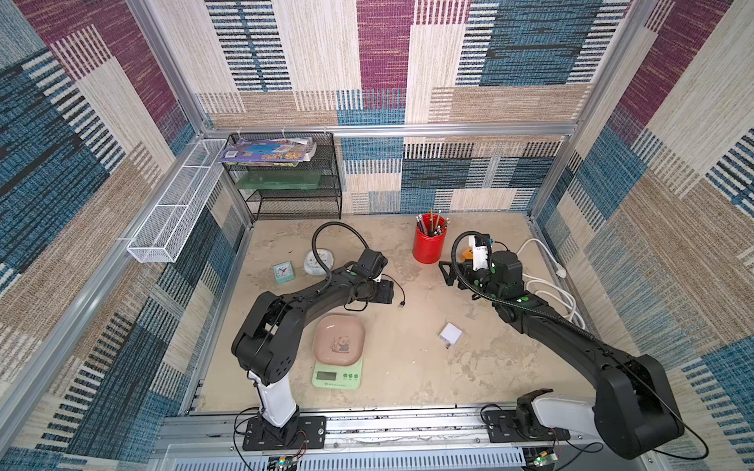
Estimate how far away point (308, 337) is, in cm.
90.4
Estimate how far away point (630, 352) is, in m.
0.802
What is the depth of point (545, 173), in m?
1.124
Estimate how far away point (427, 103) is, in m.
0.908
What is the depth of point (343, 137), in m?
1.002
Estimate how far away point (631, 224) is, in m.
0.787
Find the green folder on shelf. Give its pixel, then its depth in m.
(251, 179), 1.013 m
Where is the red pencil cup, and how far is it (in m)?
(427, 252), 1.037 m
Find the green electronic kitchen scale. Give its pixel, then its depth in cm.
(351, 375), 81.8 cm
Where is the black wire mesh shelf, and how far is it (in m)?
(312, 187), 0.962 m
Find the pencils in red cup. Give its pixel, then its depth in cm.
(431, 227), 103.6 cm
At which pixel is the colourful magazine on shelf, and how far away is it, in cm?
(270, 150), 84.3 cm
